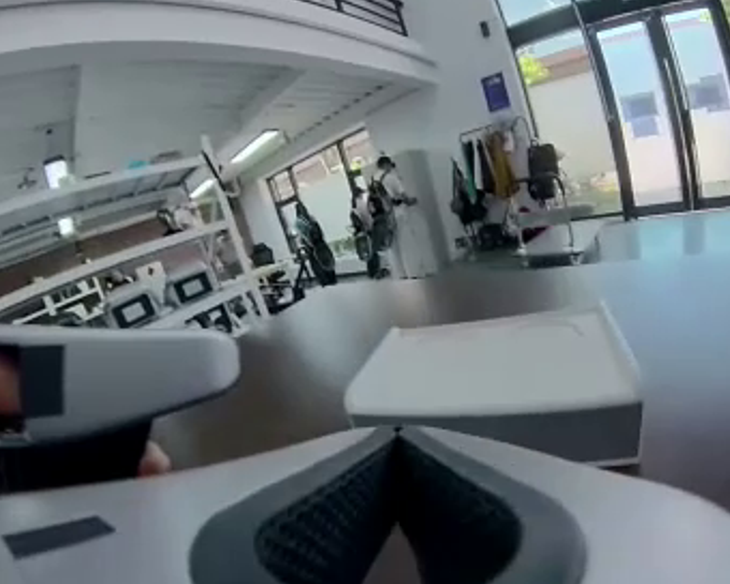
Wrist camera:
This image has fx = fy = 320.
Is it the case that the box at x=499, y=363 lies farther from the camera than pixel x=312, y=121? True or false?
false

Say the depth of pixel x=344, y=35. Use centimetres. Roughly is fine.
257 centimetres

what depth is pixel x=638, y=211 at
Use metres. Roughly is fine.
3.13 metres

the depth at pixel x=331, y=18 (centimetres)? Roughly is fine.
239 centimetres

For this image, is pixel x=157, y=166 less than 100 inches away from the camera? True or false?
true

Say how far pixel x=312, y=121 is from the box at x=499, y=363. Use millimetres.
5431 millimetres

